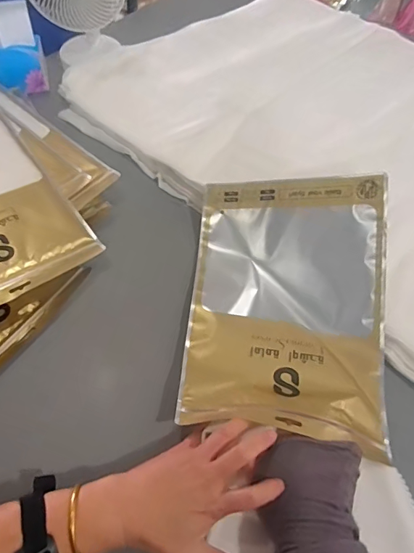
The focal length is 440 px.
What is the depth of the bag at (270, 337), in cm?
53.1
